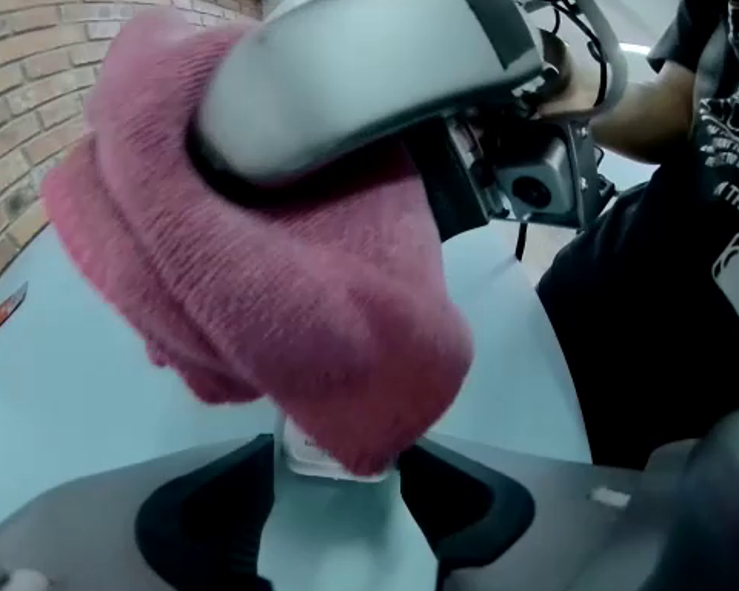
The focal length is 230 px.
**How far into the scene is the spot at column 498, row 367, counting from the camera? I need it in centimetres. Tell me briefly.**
The z-distance from the camera to the spot at column 498, row 367 is 15.1 cm.

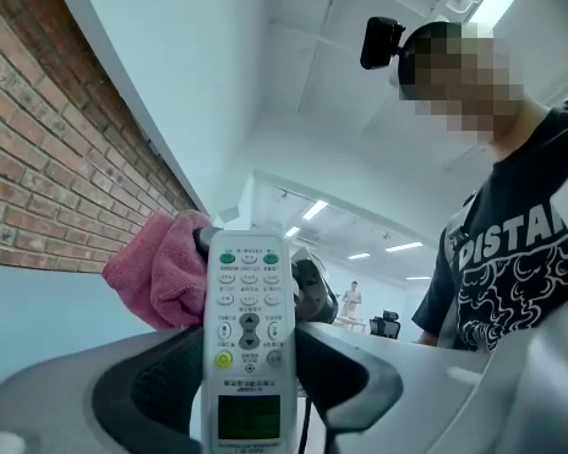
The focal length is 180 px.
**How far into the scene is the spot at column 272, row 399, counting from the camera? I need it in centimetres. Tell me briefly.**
The z-distance from the camera to the spot at column 272, row 399 is 8.0 cm.

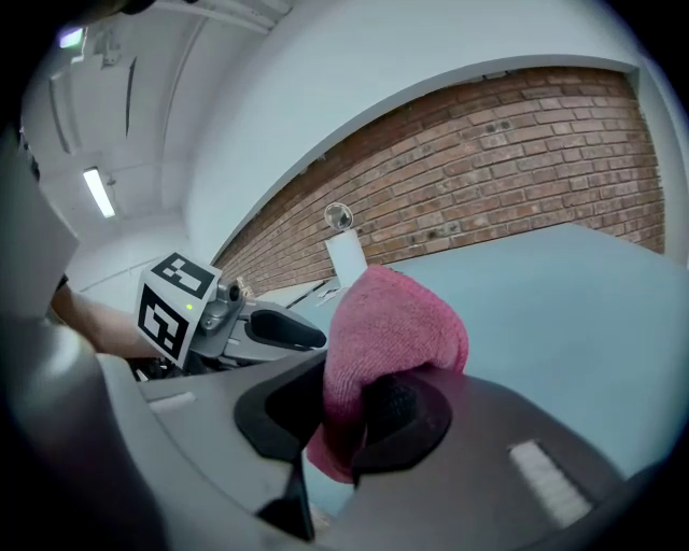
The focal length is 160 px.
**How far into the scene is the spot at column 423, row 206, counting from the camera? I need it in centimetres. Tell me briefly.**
The z-distance from the camera to the spot at column 423, row 206 is 63.2 cm.

